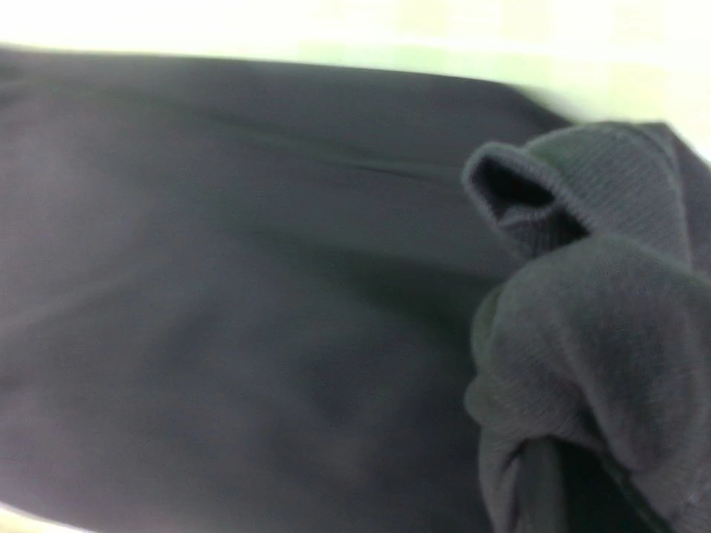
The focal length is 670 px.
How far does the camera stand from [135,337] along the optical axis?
1.122 ft

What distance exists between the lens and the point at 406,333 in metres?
0.317

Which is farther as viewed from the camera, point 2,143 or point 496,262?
point 2,143

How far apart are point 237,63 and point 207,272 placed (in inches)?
4.09

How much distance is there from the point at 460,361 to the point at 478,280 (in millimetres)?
39

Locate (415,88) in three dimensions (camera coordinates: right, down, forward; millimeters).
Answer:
(28, -83, 315)

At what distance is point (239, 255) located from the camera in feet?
1.083

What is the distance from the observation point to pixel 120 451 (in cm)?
34.1

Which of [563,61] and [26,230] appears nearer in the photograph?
[563,61]

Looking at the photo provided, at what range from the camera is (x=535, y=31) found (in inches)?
12.21

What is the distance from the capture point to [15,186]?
1.169 ft

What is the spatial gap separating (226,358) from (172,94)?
135mm

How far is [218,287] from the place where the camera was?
33.2 centimetres

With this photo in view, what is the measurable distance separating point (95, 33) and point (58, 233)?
106 millimetres

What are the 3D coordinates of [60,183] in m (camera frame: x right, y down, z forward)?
(-0.154, -0.043, 0.350)

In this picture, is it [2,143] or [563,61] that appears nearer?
[563,61]

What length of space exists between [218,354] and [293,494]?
0.078 m

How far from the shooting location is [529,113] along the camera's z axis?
308mm

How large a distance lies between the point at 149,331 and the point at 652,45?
0.272 meters

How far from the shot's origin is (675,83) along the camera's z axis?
299 mm

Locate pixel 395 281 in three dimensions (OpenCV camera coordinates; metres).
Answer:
(0.019, 0.007, 0.319)
